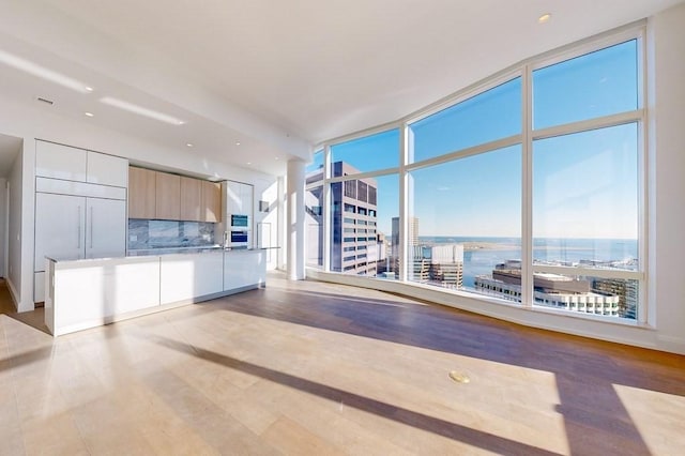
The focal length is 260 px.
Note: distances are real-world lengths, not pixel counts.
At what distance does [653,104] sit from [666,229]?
1.37 meters

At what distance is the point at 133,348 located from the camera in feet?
8.54

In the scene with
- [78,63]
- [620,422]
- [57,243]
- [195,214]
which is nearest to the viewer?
[620,422]

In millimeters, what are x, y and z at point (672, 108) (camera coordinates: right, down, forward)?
(3475, -1256, 2697)

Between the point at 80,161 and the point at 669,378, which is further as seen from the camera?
the point at 80,161

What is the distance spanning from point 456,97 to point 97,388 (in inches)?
222

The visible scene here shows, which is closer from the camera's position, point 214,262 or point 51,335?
point 51,335

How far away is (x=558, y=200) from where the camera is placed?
3.36 meters

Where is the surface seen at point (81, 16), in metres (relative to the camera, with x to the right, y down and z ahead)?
(-2.69, -2.18, 2.65)

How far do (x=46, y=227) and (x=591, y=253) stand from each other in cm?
766

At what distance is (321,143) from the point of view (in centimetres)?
664

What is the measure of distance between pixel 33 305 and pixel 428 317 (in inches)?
232

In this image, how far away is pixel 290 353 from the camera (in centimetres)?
255

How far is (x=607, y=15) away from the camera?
2.77 metres

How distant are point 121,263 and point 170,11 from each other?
2.98 meters

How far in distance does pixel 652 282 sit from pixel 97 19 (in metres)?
6.57

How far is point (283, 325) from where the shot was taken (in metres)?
3.31

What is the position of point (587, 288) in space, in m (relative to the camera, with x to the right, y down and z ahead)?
(3.02, 0.75, 3.17)

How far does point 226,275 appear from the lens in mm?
4711

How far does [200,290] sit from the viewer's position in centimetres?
426

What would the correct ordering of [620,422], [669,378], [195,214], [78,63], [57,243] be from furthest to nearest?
1. [195,214]
2. [57,243]
3. [78,63]
4. [669,378]
5. [620,422]

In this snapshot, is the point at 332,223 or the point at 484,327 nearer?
the point at 484,327

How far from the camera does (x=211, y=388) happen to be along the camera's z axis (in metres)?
1.98
